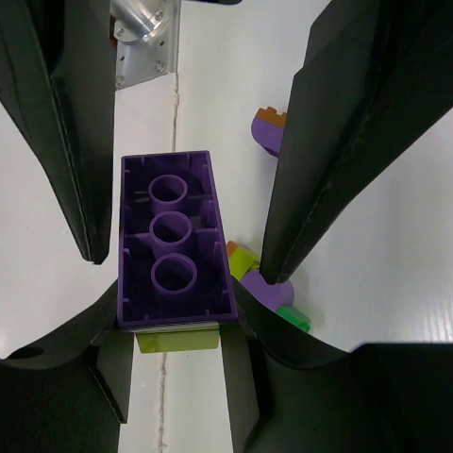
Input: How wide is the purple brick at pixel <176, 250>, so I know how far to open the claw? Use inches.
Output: I'd put it at 1.2 inches.
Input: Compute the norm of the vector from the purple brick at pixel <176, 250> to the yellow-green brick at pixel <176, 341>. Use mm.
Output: That's roughly 31 millimeters.
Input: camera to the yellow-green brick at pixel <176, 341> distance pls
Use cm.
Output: The depth is 12.1 centimeters.
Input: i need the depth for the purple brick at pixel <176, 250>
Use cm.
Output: About 11.4 centimeters.
